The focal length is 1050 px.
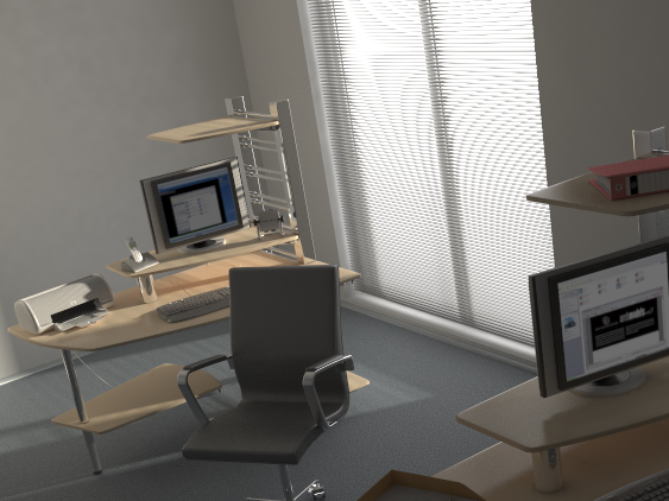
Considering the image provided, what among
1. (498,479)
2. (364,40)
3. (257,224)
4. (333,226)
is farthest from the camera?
(333,226)

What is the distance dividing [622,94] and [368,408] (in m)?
2.01

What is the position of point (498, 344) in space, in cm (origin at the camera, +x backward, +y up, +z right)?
(-575, -52, 90)

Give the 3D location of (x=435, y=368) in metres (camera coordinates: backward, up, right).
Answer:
(-5.71, -0.65, 0.55)

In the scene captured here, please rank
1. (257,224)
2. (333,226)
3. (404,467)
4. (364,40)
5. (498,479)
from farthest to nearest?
1. (333,226)
2. (364,40)
3. (257,224)
4. (404,467)
5. (498,479)

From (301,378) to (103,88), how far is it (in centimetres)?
309

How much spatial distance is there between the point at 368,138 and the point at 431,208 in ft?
2.56

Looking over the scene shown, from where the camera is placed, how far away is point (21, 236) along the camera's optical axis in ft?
21.4

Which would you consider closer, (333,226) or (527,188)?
(527,188)

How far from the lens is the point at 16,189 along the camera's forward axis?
6.45 meters

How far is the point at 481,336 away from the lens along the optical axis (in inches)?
233

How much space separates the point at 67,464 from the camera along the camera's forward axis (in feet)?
17.4

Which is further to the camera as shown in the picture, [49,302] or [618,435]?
[49,302]

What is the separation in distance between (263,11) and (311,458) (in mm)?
3110

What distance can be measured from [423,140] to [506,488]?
3.34m

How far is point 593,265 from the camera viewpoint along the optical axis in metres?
2.98

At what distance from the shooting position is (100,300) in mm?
5171

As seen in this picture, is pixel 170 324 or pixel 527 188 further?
pixel 527 188

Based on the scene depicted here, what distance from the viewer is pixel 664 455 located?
2992 mm

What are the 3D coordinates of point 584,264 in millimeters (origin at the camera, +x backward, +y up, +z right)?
(-2973, -39, 709)

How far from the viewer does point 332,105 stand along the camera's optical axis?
651 cm

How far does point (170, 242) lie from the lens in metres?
5.29

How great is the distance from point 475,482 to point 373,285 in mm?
3728
